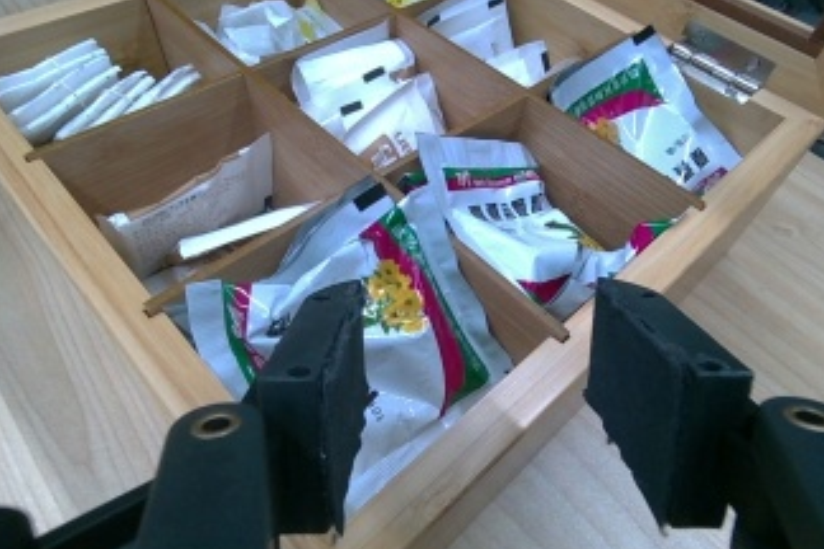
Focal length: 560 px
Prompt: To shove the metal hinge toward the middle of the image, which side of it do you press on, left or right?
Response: right

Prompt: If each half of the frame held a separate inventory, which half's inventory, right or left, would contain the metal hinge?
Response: right

